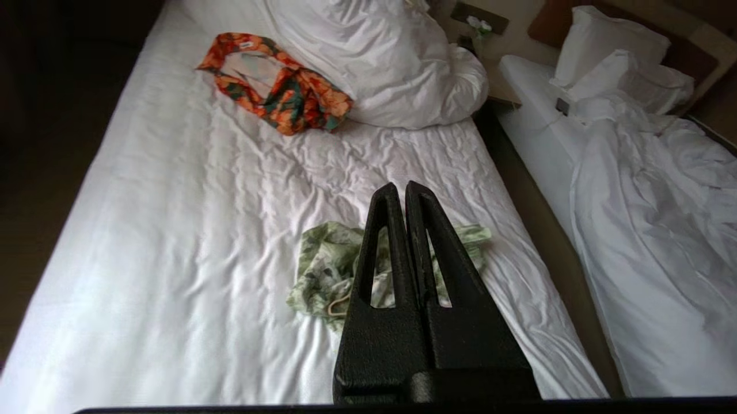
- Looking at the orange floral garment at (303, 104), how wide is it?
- 0.2 meters
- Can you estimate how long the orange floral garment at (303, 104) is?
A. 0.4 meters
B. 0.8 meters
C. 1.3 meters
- A
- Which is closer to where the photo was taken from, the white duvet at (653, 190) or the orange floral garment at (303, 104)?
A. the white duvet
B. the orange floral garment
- B
